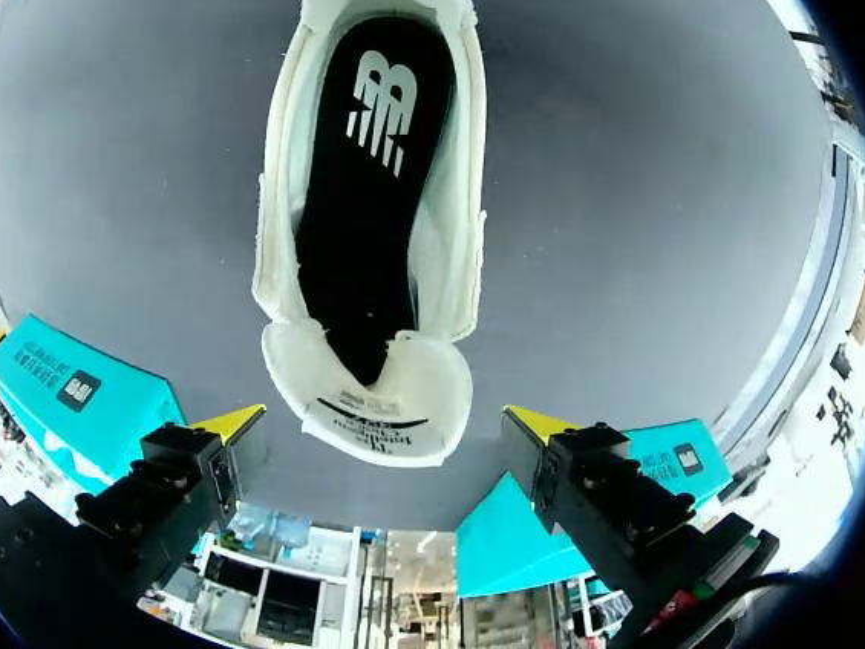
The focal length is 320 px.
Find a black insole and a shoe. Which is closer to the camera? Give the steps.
Black insole: at (386, 89), depth ≈ 12.9 cm
Shoe: at (369, 236), depth ≈ 16.6 cm
Depths: 12.9 < 16.6
Closer to the camera: black insole
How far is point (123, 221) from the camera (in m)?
0.21
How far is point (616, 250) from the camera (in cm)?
20.0
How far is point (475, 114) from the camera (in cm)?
9.7
